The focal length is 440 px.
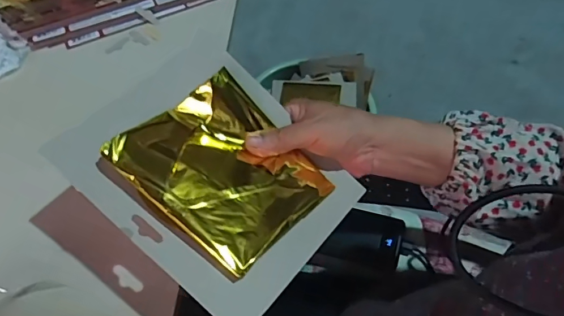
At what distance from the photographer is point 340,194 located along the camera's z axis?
14.27 inches

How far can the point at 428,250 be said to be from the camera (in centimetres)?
62.5

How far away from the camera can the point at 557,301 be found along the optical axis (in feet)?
0.810

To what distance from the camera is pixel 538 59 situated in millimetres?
1653

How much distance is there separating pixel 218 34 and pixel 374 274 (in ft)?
1.310

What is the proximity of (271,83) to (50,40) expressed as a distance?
64.8 centimetres

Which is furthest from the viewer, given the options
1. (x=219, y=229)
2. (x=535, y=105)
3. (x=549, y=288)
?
(x=535, y=105)

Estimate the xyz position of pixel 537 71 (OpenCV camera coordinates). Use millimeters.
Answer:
(925, -314, 1611)

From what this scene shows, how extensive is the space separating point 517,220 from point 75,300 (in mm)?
371

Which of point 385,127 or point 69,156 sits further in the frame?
point 385,127

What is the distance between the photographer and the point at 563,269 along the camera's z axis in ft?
0.829

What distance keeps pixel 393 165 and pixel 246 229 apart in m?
0.149

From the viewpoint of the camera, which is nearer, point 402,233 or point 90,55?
point 90,55

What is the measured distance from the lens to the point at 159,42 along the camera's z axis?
0.460 metres

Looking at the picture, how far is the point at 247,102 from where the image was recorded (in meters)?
0.370

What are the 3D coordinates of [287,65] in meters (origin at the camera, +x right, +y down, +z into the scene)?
(0.014, -0.231, 1.114)

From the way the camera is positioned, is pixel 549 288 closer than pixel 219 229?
Yes

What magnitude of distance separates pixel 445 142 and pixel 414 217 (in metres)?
0.285

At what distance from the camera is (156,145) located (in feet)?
1.064

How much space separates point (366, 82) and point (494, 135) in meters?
0.686

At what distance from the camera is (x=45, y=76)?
0.443m

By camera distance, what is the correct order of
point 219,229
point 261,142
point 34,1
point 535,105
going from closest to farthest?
point 219,229, point 261,142, point 34,1, point 535,105

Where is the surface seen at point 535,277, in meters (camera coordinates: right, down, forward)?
(0.150, 0.071, 0.263)
